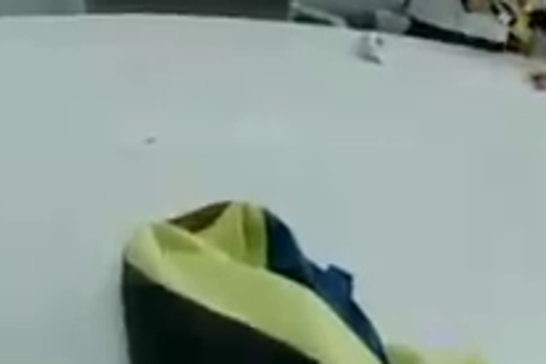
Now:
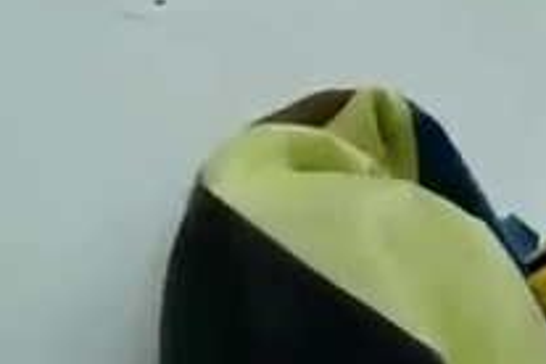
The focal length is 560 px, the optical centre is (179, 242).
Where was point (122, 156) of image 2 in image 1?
[94, 246]
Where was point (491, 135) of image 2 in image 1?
[395, 247]
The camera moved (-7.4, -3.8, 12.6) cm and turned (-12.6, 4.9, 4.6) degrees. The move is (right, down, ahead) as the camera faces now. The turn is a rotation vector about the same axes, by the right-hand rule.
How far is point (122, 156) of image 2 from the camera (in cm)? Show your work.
Match in image 1: (94, 246)
Lens distortion: small
Without the rotation = (94, 246) rotated by (12.6, -4.9, -4.6) degrees = (37, 129)
Shift in x = 37 − 122 = -85 px
Pixels from centre = 37 − 179 = -142 px
Depth = (focal length × move right − pixels from centre × move ahead) / shift = (560 × (-7.4) − (-142) × 12.6) / (-85) = (-4144 − (-1789.2)) / (-85) = -2354.8 / (-85) = 27.7 cm
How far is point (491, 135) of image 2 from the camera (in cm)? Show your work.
Match in image 1: (395, 247)
Lens distortion: too large to triangulate
Estimated depth ≈ 34.8 cm
